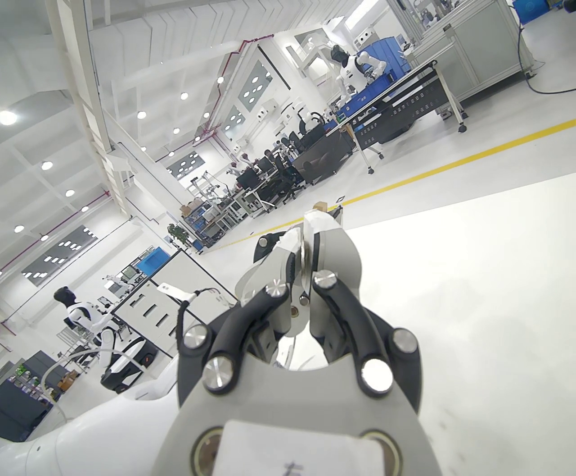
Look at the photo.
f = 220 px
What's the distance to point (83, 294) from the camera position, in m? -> 5.29 metres
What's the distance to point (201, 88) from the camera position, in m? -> 5.32 metres
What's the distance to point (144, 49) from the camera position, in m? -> 2.90 metres
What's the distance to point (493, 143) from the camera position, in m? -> 1.64 metres
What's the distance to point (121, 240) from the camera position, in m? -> 6.08 metres
